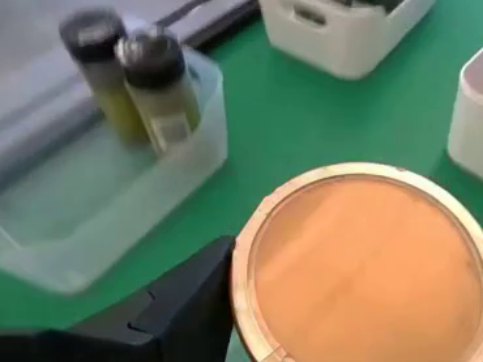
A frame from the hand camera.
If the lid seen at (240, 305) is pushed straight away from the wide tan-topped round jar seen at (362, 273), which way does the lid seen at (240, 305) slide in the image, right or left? Left.
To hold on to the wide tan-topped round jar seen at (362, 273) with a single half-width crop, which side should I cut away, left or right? Left.
